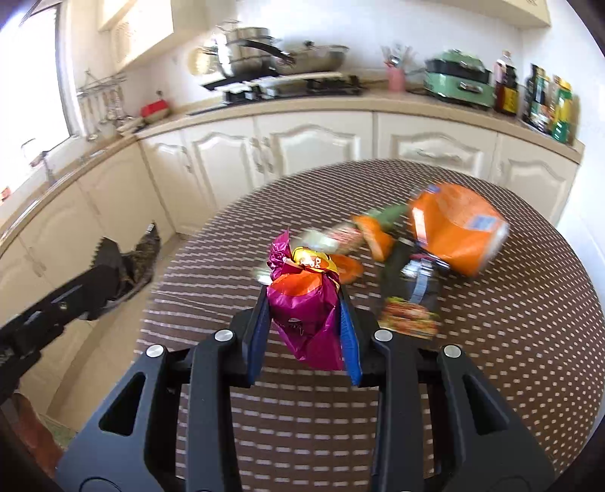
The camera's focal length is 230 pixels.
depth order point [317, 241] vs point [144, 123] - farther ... point [144, 123]
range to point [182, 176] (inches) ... 40.9
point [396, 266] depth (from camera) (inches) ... 7.8
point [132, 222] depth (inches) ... 41.3
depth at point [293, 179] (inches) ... 14.6
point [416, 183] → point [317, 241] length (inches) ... 7.7
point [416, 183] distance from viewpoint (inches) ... 12.7
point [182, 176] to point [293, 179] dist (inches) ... 36.0
